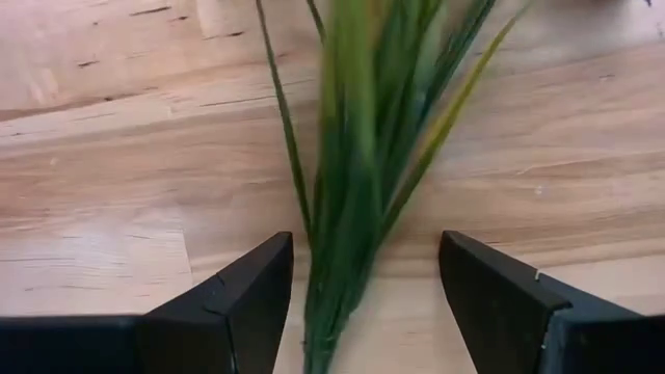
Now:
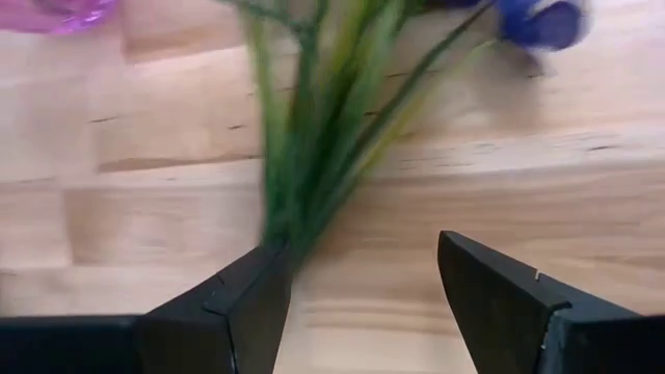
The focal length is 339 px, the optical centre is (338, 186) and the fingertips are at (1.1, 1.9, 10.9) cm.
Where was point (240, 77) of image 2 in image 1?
[81, 3]
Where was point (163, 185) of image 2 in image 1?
[9, 142]
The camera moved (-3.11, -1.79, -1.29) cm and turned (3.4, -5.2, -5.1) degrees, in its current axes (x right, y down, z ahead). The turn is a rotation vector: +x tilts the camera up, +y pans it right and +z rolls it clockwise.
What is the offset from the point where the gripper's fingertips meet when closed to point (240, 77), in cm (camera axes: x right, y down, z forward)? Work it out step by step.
In image 1: (81, 3)
Lens distortion: small
Corrected for the turn = (81, 3) rotated by (-3.4, 5.2, 5.1) degrees = (148, 19)
Shift in x = 148 − 240 = -92 px
Pixels from centre = 148 − 338 = -190 px
Depth = (focal length × move right − pixels from centre × move ahead) ÷ shift = (339 × (-3.11) − (-190) × (-1.29)) ÷ (-92) = (-1054.29 − 245.1) ÷ (-92) = -1299.39 ÷ (-92) = 14.1 cm
Right of the camera = (x − centre x) × depth ÷ focal length = (240 − 338) × 14.1 ÷ 339 = -4.1 cm
Down from the camera = (y − centre y) × depth ÷ focal length = (77 − 186) × 14.1 ÷ 339 = -4.5 cm
From the fingertips = (right, down, depth) − fingertips = (-4.1, -4.5, 14.1) − (1.1, 1.9, 10.9) = (-5.2, -6.4, 3.2) cm
If I closed now, would that point be between the fingertips? no
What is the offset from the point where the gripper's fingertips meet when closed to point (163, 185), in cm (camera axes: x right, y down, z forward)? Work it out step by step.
In image 1: (9, 142)
Lens distortion: small
Corrected for the turn = (9, 142) rotated by (-3.4, 5.2, 5.1) degrees = (70, 140)
Shift in x = 70 − 163 = -93 px
Pixels from centre = 70 − 338 = -268 px
Depth = (focal length × move right − pixels from centre × move ahead) ÷ shift = (339 × (-3.11) − (-268) × (-1.29)) ÷ (-93) = (-1054.29 − 345.72) ÷ (-93) = -1400.01 ÷ (-93) = 15.1 cm
Right of the camera = (x − centre x) × depth ÷ focal length = (163 − 338) × 15.1 ÷ 339 = -7.8 cm
Down from the camera = (y − centre y) × depth ÷ focal length = (185 − 186) × 15.1 ÷ 339 = 0.0 cm
From the fingertips = (right, down, depth) − fingertips = (-7.8, 0.0, 15.1) − (1.1, 1.9, 10.9) = (-8.9, -1.9, 4.2) cm
If I closed now, would that point be between the fingertips? no
